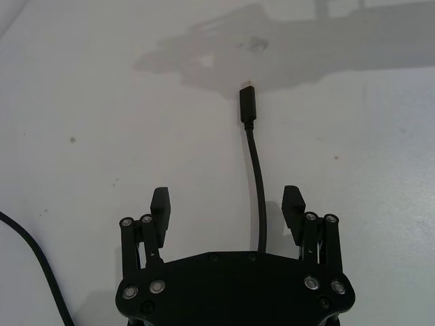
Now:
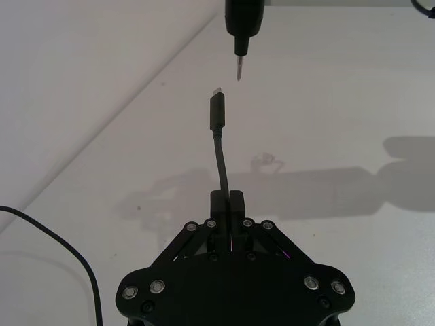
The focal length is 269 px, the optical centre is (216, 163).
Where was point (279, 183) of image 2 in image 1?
[277, 81]
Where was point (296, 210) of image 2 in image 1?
[305, 119]
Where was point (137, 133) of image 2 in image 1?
[60, 26]
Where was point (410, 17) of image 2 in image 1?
out of view
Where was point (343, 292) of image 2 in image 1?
on the gripper
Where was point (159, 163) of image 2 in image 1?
[96, 68]
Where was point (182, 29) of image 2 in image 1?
out of view
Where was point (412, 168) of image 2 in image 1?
out of view
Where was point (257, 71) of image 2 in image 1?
out of view
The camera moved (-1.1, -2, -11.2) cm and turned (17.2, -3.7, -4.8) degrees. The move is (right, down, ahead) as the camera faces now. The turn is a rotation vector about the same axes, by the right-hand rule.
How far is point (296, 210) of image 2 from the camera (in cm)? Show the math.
Match in image 1: (305, 119)
Lens distortion: small
Corrected for the turn = (305, 119) rotated by (-17.2, 3.7, 4.8) degrees = (325, 209)
Disparity in x = 325 - 296 = 29 px
Pixels from centre = 325 - 216 = 109 px
Depth = (focal length * move right - pixels from centre * move ahead) / disparity = (269 * (-1.1) - 109 * (-11.2)) / 29 = (-295.9 - (-1220.8)) / 29 = 924.9 / 29 = 31.9 cm
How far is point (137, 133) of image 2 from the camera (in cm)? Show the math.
Match in image 1: (60, 26)
Lens distortion: small
Corrected for the turn = (60, 26) rotated by (-17.2, 3.7, 4.8) degrees = (104, 109)
Disparity in x = 104 - 137 = -33 px
Pixels from centre = 104 - 216 = -112 px
Depth = (focal length * move right - pixels from centre * move ahead) / disparity = (269 * (-1.1) - (-112) * (-11.2)) / (-33) = (-295.9 - 1254.4) / (-33) = -1550.3 / (-33) = 47.0 cm
